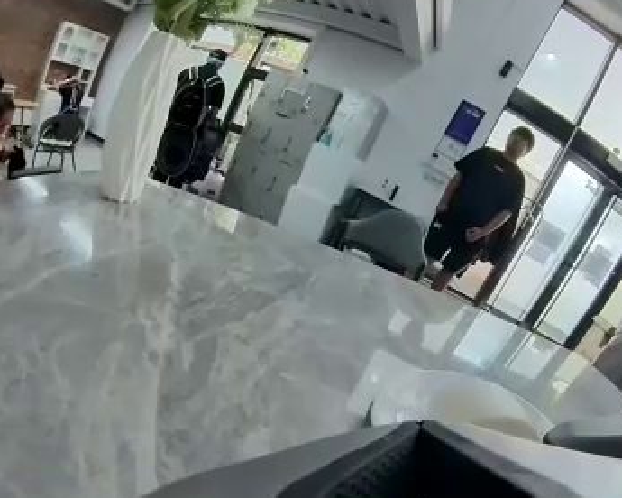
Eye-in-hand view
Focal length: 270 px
in the picture how much farther away the spot at pixel [348, 139] is than the plate at [444, 406]
2.57 m
Give the depth of the spot at pixel [478, 118] relative to the camera.
2.48 m
depth of the spot at pixel [289, 168]
2.95 m
